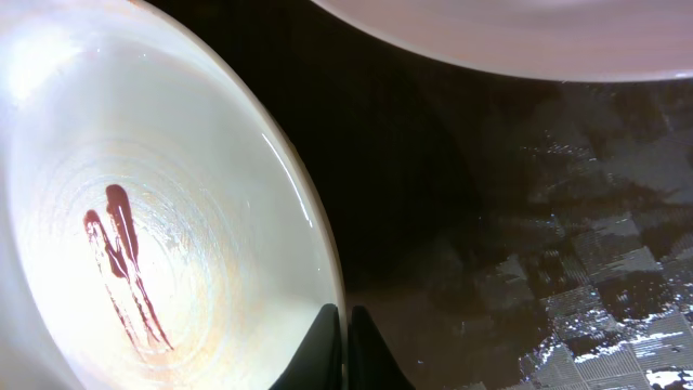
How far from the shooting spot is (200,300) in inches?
4.92

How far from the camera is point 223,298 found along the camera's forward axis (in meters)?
0.121

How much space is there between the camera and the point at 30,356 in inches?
6.25

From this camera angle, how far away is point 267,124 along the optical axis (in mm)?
102

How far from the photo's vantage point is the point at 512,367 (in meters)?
0.098

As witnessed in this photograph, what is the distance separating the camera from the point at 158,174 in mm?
119

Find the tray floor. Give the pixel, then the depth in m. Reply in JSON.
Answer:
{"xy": [509, 238], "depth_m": 0.089}

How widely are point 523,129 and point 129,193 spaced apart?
0.420 ft

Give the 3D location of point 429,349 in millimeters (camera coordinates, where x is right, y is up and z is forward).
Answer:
(26, -47, 106)

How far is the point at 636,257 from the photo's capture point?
3.12 inches

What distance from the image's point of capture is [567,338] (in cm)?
9.0

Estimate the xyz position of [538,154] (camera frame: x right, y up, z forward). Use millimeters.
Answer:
(45, 9, 81)

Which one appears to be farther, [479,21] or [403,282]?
[403,282]

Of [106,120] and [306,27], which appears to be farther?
[106,120]

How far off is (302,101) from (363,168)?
2.6 cm

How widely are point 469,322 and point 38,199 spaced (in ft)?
0.566

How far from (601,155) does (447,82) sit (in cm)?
3.7

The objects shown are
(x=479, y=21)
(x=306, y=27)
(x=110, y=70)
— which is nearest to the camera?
(x=479, y=21)
